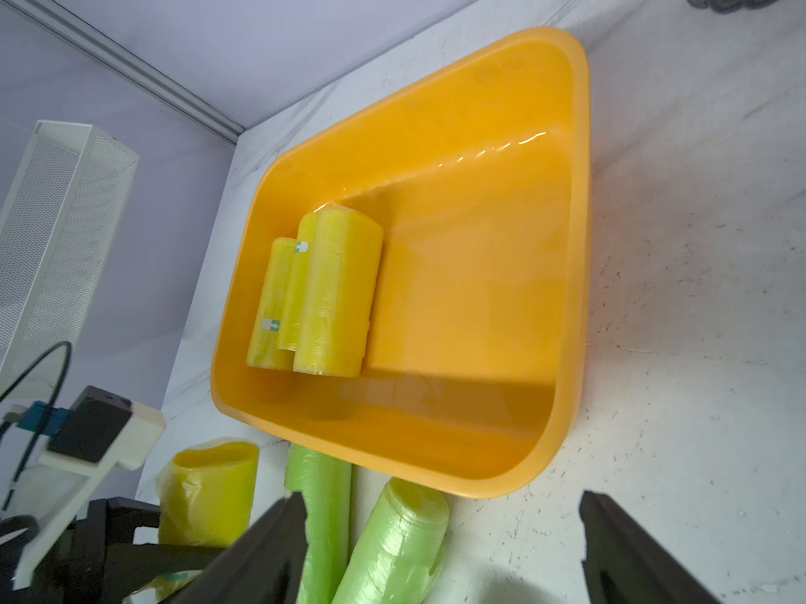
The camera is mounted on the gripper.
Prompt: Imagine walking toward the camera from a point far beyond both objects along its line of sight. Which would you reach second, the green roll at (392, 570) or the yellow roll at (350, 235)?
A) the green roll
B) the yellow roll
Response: A

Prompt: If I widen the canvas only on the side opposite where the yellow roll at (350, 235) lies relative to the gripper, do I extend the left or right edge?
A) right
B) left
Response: A

